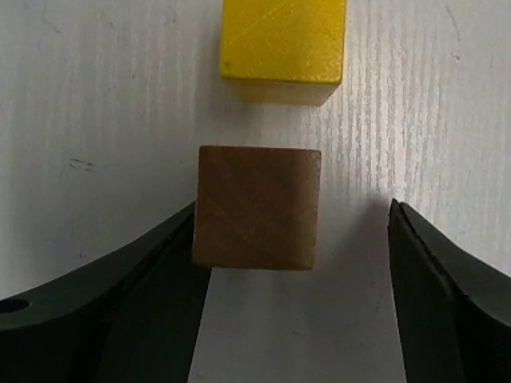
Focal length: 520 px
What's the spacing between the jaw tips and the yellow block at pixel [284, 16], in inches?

About 2.5 in from the yellow block at pixel [284, 16].

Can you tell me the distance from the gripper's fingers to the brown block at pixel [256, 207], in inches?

Distance is 1.9 in.

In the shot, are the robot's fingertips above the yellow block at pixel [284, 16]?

No.

